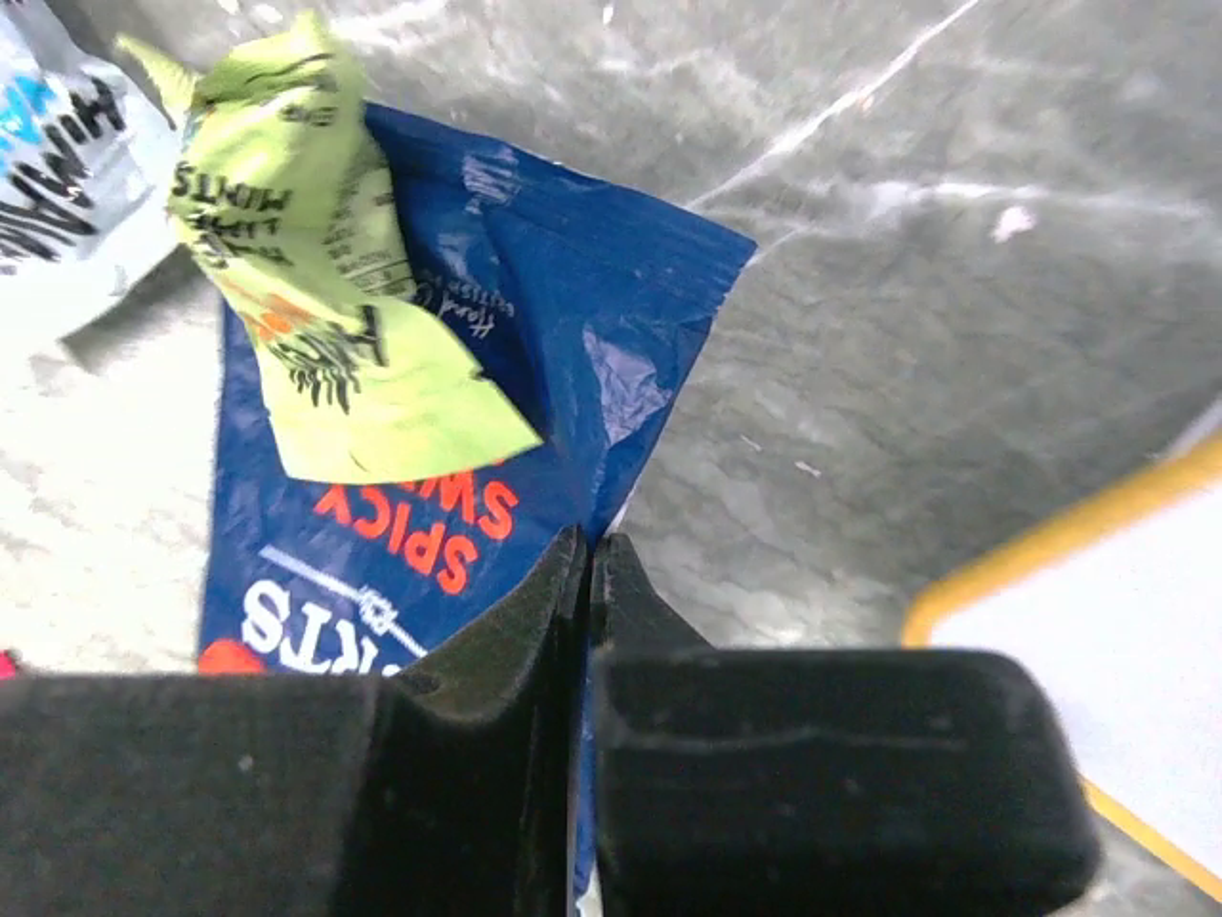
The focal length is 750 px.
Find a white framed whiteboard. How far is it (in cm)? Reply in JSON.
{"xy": [1146, 633], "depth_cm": 15.0}
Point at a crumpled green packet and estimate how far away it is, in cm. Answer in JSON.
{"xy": [327, 268], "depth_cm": 15.0}
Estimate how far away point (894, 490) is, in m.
0.21
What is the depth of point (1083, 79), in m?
0.18
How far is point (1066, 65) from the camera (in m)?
0.18
